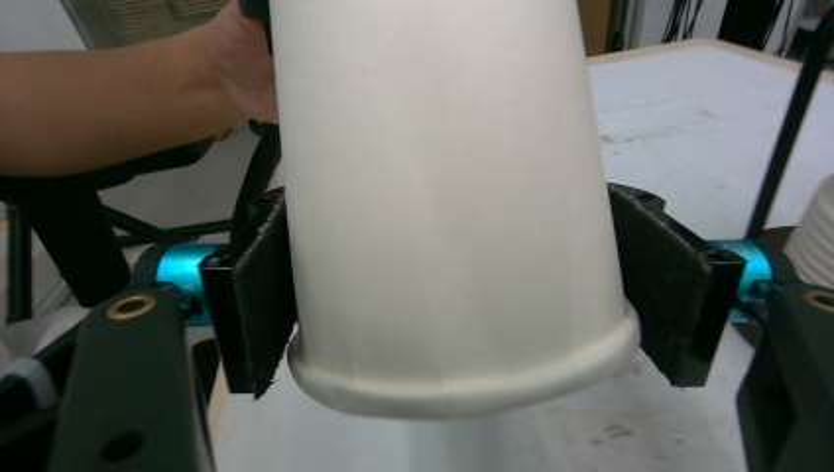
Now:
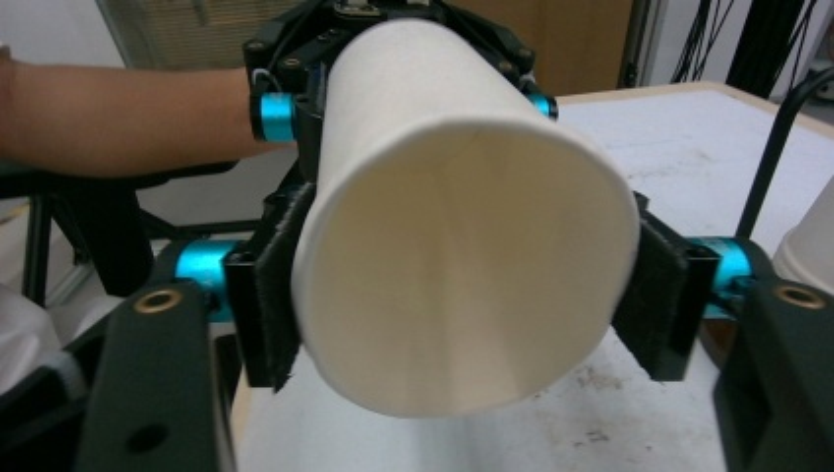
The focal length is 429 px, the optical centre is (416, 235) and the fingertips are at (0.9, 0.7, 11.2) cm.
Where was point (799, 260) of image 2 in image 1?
out of view
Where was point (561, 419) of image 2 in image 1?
[575, 414]
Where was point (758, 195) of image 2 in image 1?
[781, 156]
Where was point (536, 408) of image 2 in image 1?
[545, 402]
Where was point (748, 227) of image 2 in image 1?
[772, 188]
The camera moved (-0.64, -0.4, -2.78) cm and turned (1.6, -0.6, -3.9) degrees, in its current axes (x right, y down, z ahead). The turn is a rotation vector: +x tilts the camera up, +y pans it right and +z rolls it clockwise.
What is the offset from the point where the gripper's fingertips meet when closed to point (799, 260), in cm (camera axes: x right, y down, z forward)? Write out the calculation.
In image 1: out of view, so can't triangulate
Depth ≈ 18.8 cm
Right of the camera ≈ 17.0 cm
Down from the camera ≈ 1.1 cm
Offset = (right, down, depth) - fingertips = (17.0, 1.1, 18.8) - (0.9, 0.7, 11.2) = (16.1, 0.4, 7.6) cm
Between the fingers? no
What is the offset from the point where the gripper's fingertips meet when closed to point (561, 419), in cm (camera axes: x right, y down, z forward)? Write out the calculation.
In image 1: (575, 414)
Lens distortion: small
Corrected for the turn = (575, 414) rotated by (-1.6, 0.6, 3.9) degrees = (569, 440)
Parallax in y = 440 - 419 = 21 px
Pixels from centre = 440 - 235 = 205 px
Depth = (focal length * move down - pixels from centre * move ahead) / parallax = (429 * (-0.4) - 205 * (-2.78)) / 21 = (-171.6 - (-569.9)) / 21 = 398.3 / 21 = 19.0 cm
Right of the camera = (x - centre x) * depth / focal length = (561 - 416) * 19.0 / 429 = 6.4 cm
Down from the camera = (y - centre y) * depth / focal length = (419 - 235) * 19.0 / 429 = 8.1 cm
Offset = (right, down, depth) - fingertips = (6.4, 8.1, 19.0) - (0.9, 0.7, 11.2) = (5.5, 7.4, 7.8) cm
Between the fingers? no
